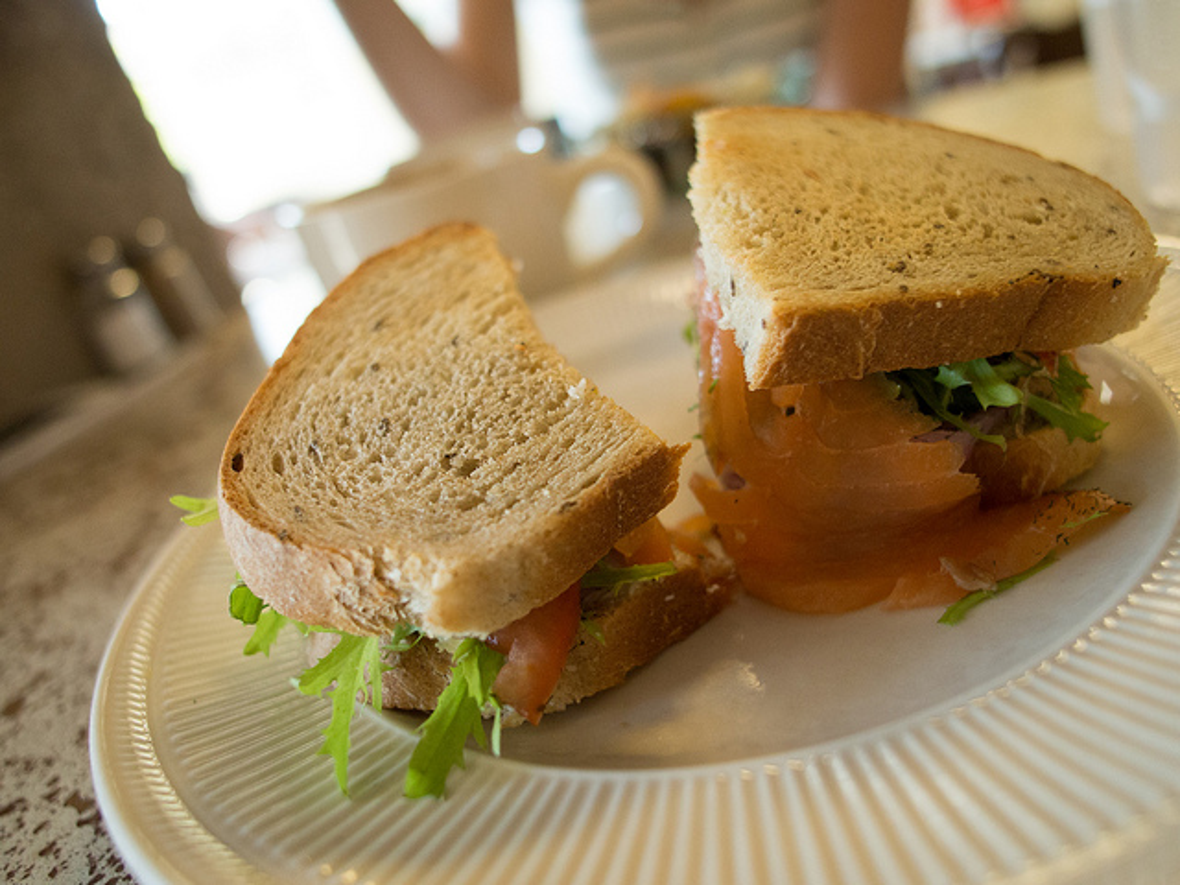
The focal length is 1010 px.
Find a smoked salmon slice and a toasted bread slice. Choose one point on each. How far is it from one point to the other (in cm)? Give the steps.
Smoked salmon slice: at (856, 495), depth ≈ 21.4 cm
Toasted bread slice: at (904, 244), depth ≈ 21.8 cm
Offset in the image plane ≈ 5.5 cm
Depth offset = 21.8 - 21.4 = 0.4 cm
Straight-line distance = √(offset in the image plane² + depth offset²) = √(5.5² + 0.4²) = 5.5 cm
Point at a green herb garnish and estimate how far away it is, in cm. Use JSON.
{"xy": [1002, 393], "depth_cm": 20.6}
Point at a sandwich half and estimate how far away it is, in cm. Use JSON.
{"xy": [456, 502], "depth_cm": 19.9}
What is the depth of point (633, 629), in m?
0.200
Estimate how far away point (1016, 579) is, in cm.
19.4
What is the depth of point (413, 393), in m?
0.235
